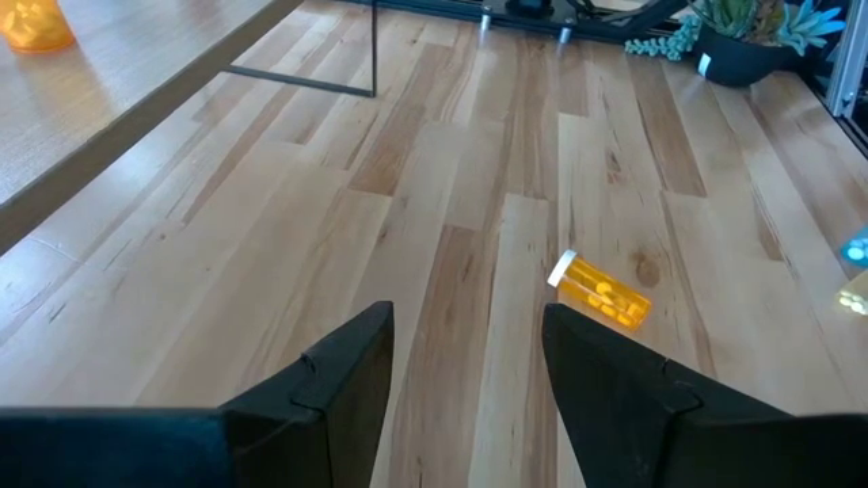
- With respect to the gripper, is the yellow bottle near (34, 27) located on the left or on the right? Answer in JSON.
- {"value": "left"}
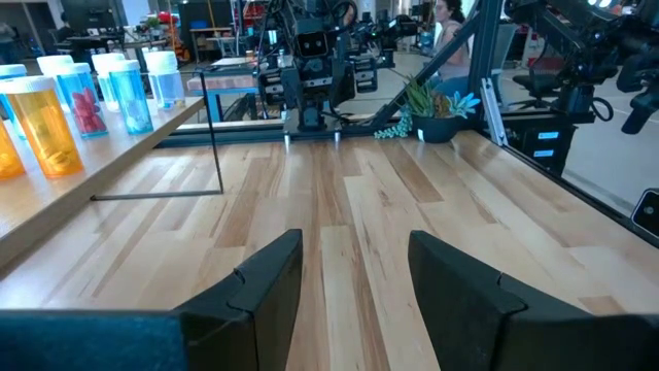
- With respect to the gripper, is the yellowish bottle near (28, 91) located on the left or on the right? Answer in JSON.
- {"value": "left"}
